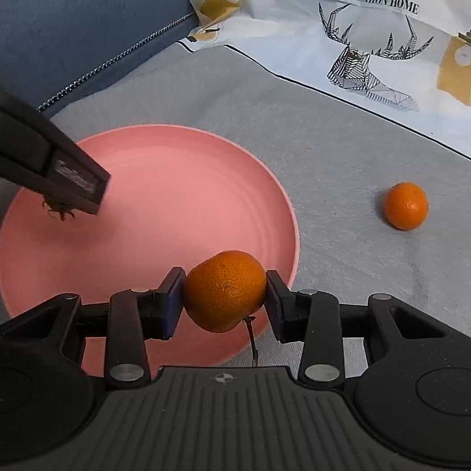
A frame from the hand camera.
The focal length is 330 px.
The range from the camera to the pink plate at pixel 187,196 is 24.5 centimeters.
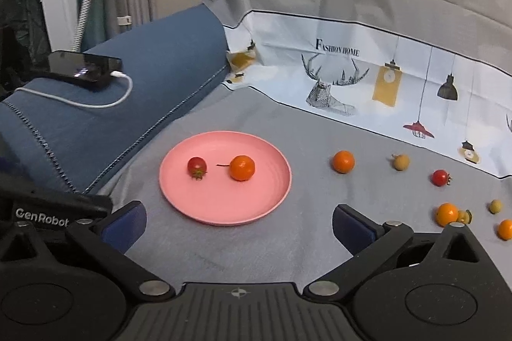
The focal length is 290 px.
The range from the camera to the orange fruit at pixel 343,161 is 46.8 centimeters.
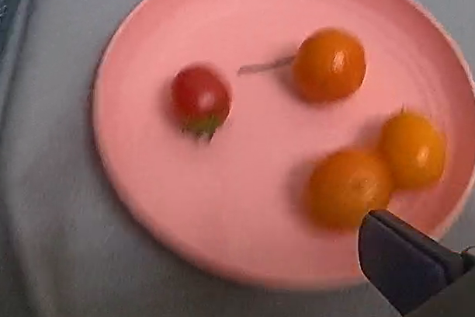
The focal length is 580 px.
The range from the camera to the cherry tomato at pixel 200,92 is 28.4 centimeters.
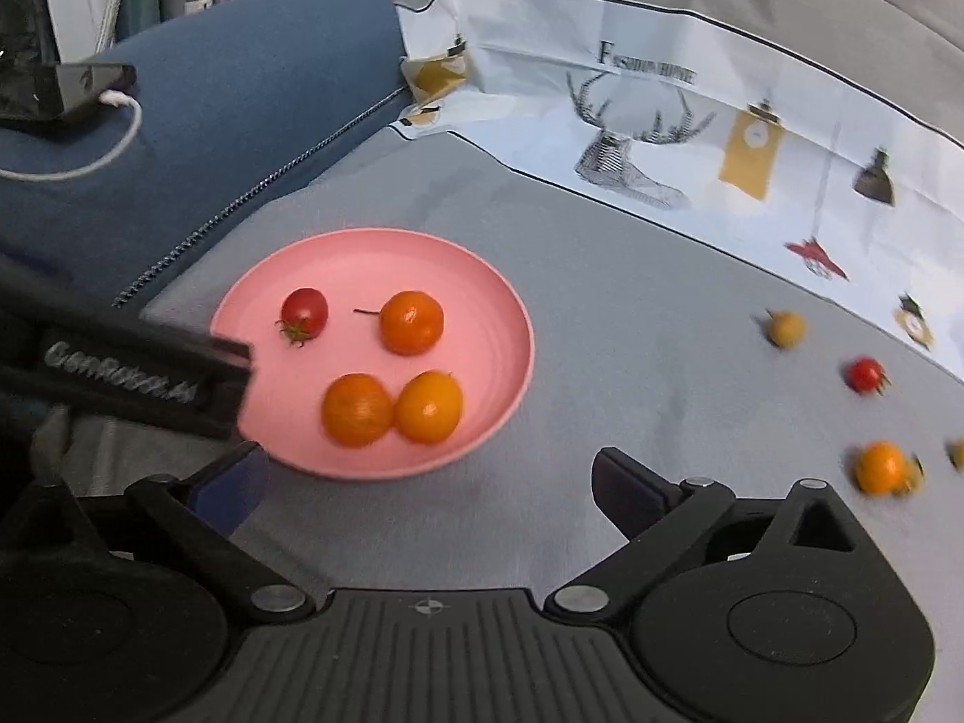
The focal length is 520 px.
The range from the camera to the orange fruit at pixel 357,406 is 26.4 centimeters.
